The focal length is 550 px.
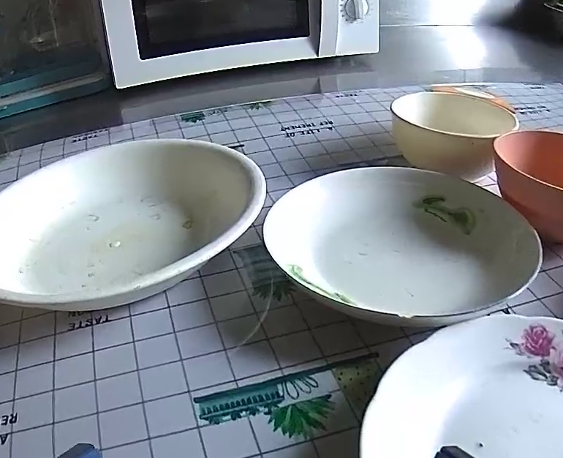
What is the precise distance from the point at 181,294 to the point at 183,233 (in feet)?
0.24

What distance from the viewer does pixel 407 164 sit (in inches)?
19.58

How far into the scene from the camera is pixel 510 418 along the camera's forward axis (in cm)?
23.3

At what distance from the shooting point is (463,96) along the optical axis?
498mm

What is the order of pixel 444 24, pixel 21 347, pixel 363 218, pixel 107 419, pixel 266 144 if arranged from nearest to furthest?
pixel 107 419 < pixel 21 347 < pixel 363 218 < pixel 266 144 < pixel 444 24

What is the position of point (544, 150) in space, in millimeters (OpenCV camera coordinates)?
(219, -73, 417)

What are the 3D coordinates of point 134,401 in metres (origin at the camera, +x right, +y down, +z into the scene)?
(-0.077, 0.089, 0.267)

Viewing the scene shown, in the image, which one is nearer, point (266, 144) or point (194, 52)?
point (266, 144)

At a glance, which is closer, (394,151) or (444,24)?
(394,151)

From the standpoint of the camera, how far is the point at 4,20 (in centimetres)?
78.1

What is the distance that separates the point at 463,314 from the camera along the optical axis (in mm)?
265

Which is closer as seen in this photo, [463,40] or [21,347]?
[21,347]

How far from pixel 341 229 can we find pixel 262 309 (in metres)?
0.09

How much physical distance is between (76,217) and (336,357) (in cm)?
26.6

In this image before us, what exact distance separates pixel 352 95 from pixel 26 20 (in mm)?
576

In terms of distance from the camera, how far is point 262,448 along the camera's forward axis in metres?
0.24

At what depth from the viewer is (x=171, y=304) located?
33.6 cm

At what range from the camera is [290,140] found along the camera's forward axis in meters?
0.54

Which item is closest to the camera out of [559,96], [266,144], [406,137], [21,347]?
[21,347]

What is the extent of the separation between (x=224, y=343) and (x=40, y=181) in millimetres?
244

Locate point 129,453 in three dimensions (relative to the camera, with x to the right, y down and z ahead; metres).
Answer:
(-0.074, 0.106, 0.238)

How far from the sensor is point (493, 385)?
0.829 feet

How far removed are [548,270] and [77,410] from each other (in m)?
0.32
